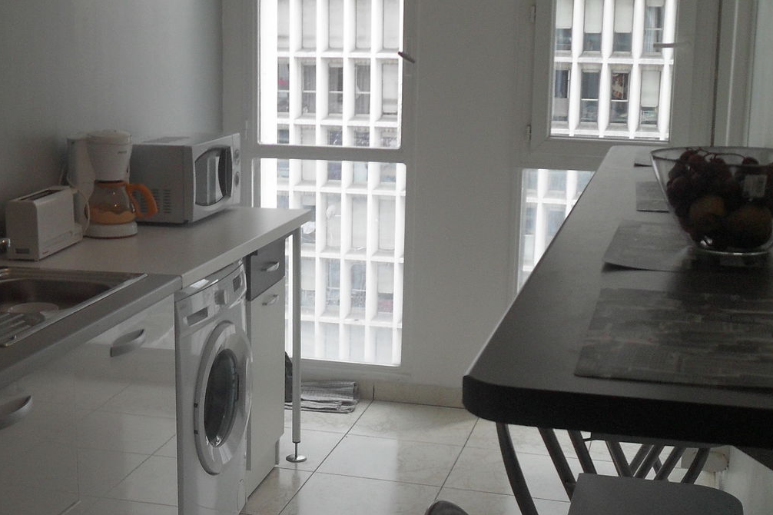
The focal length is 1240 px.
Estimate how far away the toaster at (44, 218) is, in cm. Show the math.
Opposite edges: (5, 225), (81, 225)
Actual size: about 23.0 cm
Size in the image = 81 - 5 = 76 px
Depth = focal length * actual size / size in the image = 1240 * 23.0 / 76 = 375.3 cm
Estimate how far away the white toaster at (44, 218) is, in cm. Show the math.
Opposite edges: (5, 227), (82, 227)
Actual size: about 23.4 cm
Size in the image = 82 - 5 = 77 px
Depth = focal length * actual size / size in the image = 1240 * 23.4 / 77 = 376.8 cm
